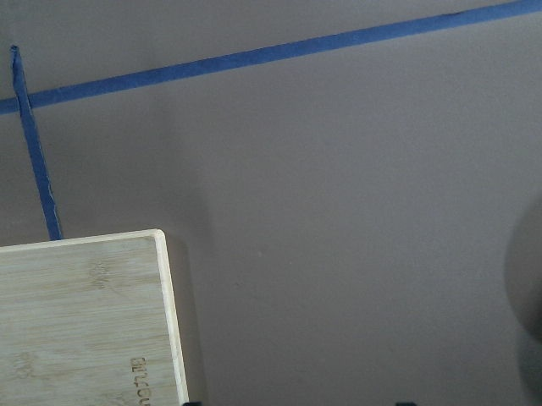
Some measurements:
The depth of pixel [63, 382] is 274 millimeters.
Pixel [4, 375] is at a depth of 273 millimeters.
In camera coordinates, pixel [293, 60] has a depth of 274 millimeters.
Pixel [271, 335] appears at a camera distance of 292 millimeters.
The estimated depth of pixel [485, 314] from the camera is 293 millimeters.
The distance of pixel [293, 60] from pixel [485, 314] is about 233 millimeters.
